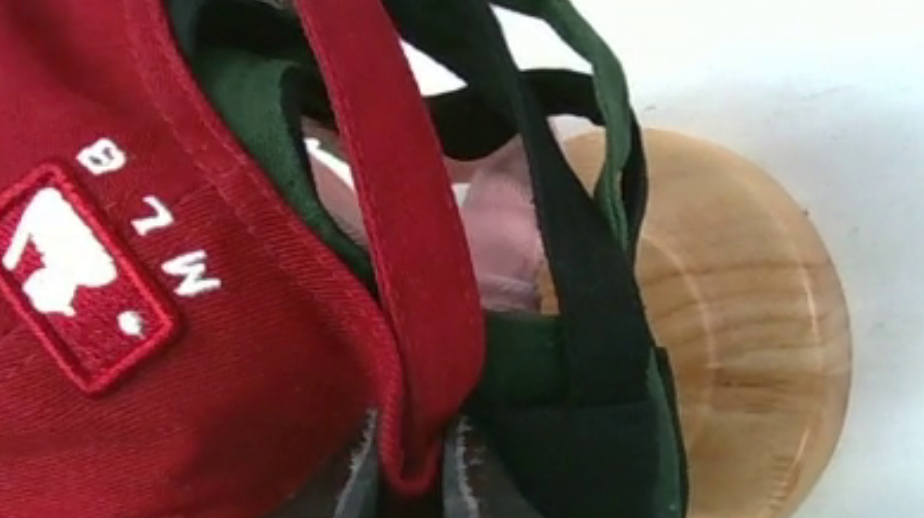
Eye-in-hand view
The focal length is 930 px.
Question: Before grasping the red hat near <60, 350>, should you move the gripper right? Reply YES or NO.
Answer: NO

